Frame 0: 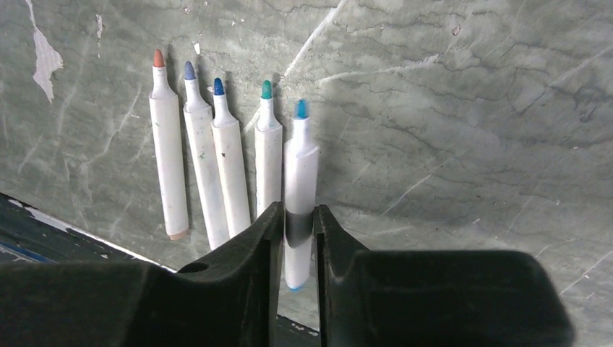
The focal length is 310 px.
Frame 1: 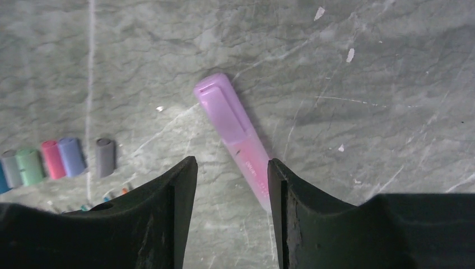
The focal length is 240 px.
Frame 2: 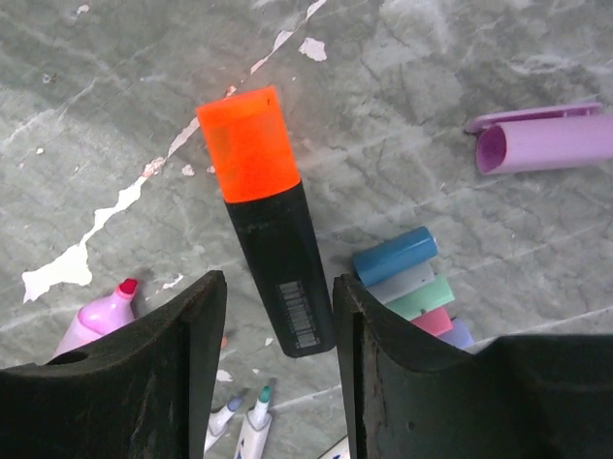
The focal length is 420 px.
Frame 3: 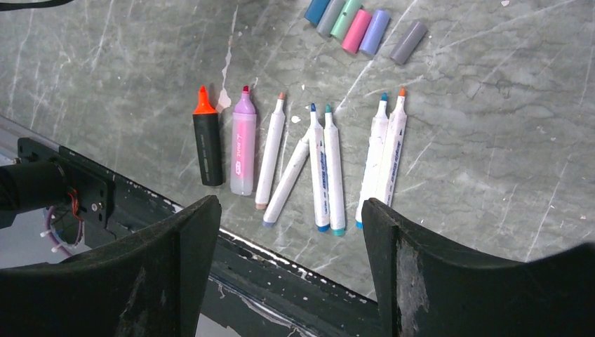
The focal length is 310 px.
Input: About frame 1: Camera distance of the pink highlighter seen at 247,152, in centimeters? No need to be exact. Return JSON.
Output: {"estimate_cm": 17}
